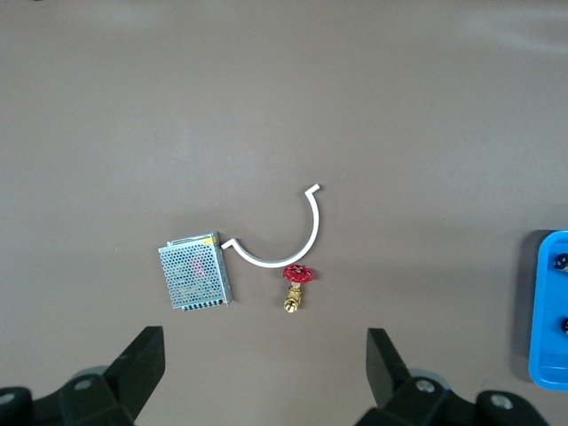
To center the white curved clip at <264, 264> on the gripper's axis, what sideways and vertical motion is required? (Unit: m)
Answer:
0.029 m left; 0.058 m down.
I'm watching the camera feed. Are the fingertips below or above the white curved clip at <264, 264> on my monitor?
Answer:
Below.
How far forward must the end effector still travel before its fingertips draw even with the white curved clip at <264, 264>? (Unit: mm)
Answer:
431 mm.
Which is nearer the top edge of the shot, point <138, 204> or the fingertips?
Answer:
Point <138, 204>.
